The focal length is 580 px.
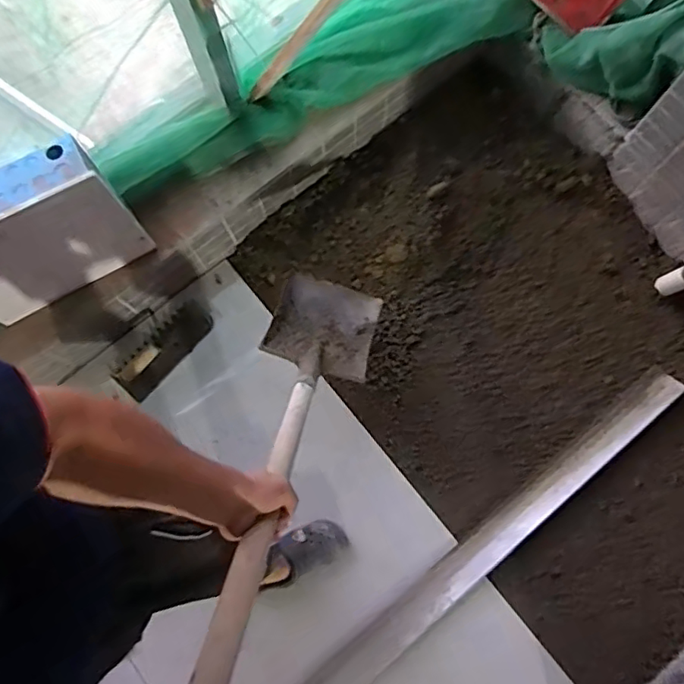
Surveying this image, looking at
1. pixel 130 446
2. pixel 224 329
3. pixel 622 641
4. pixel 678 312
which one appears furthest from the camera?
pixel 224 329

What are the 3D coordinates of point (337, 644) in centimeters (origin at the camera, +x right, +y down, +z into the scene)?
(-0.9, 68.6, 130.5)

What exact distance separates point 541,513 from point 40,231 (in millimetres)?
1208

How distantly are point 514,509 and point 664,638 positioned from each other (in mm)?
426

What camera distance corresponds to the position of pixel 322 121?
1368 mm

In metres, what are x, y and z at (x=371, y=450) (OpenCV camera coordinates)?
(0.074, 0.266, 1.418)

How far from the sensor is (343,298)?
129.5 cm

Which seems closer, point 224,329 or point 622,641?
point 622,641

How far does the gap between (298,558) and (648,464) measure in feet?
2.829

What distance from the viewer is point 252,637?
4.282 feet

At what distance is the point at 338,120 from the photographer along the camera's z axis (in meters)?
1.377

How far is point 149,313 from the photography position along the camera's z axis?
4.836ft

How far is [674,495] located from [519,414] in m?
0.408

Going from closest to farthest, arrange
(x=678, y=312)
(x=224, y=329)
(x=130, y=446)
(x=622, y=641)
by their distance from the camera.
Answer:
(x=130, y=446)
(x=622, y=641)
(x=678, y=312)
(x=224, y=329)

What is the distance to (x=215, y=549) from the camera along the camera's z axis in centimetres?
77.8

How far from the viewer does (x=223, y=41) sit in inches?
42.10

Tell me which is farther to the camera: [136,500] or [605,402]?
[605,402]

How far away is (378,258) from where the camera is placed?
57.54 inches

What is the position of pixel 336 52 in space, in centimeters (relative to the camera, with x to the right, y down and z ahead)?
(-1.3, -68.3, 135.9)

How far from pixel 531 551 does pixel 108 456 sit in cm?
118.7

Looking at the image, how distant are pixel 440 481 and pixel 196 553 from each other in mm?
783

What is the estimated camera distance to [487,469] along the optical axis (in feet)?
4.535
